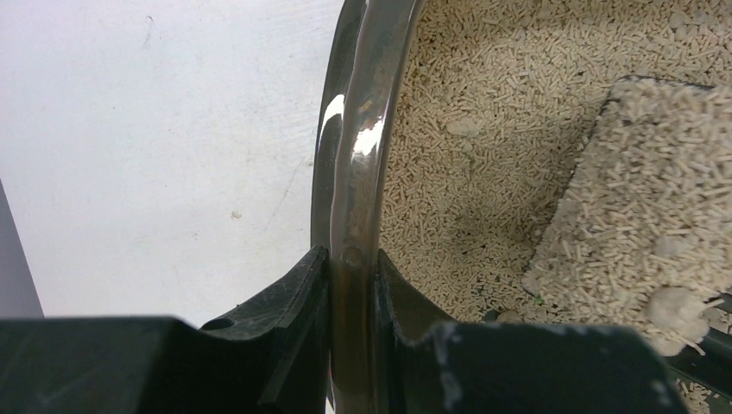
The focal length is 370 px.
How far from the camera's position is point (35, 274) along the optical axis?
34.0 centimetres

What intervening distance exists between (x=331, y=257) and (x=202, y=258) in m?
0.214

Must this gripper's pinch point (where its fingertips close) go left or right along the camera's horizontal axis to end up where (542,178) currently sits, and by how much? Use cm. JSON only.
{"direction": "right", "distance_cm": 10.0}

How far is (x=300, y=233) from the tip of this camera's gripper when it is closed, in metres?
0.124

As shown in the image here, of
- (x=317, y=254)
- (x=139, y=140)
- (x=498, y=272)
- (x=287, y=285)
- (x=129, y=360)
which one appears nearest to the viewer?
(x=129, y=360)

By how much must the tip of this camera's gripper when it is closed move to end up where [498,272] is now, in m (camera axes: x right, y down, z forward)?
(0.082, 0.018, 0.063)

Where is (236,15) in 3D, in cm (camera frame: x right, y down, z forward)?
(-8.6, -13.2, 25.0)

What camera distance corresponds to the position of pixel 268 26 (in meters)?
0.246

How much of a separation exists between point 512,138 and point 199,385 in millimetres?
193

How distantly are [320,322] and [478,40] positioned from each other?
0.531 ft

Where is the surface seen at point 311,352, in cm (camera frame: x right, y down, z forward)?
(-1.2, 3.2, 8.5)

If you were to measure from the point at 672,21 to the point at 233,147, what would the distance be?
0.860 feet

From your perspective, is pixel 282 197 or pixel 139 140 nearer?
pixel 282 197

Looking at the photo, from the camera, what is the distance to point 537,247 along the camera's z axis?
198 millimetres

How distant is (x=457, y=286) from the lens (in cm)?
21.9

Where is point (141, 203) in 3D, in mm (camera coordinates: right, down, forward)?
(-178, -6, 296)

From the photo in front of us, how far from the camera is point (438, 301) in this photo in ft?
0.730

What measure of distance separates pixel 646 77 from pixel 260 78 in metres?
0.219

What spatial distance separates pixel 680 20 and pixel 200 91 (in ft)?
0.929

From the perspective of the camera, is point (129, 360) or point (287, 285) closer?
point (129, 360)

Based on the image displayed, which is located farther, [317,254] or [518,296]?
[518,296]

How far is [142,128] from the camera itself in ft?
0.931

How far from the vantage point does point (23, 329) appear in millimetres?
34

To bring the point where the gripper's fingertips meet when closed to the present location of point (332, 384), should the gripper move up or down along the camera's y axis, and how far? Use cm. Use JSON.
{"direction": "down", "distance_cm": 3.6}

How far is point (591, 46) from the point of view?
182mm

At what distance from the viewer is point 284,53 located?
247 millimetres

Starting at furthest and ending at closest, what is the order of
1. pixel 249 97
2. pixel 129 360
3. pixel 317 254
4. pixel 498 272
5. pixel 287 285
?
pixel 249 97
pixel 498 272
pixel 317 254
pixel 287 285
pixel 129 360
